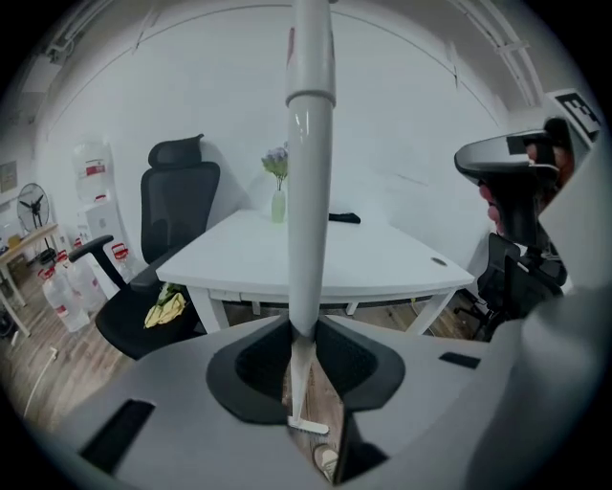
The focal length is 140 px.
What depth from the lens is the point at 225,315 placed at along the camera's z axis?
13.82 inches

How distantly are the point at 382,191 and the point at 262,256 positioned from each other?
2.642 feet

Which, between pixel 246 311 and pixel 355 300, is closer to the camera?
pixel 355 300

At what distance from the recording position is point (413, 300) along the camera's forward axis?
1.293 meters

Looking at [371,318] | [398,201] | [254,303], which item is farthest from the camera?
[371,318]

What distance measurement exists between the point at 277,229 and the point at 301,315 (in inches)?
17.44

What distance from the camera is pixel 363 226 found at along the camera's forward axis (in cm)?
71.2

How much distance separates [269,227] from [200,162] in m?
0.478

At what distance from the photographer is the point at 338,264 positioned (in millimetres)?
329

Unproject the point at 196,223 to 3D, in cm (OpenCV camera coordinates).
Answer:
(-50.7, -10.4, 59.0)

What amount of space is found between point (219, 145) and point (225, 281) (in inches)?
29.51

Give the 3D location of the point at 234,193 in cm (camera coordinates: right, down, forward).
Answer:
(-37.4, -28.1, 71.9)

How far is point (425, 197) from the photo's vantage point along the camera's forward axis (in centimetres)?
80.5

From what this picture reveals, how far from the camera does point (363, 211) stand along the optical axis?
0.821 metres

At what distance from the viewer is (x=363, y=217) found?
2.742ft

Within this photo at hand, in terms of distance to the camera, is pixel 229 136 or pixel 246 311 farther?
pixel 246 311

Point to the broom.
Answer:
(311,192)

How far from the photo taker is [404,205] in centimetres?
82.0
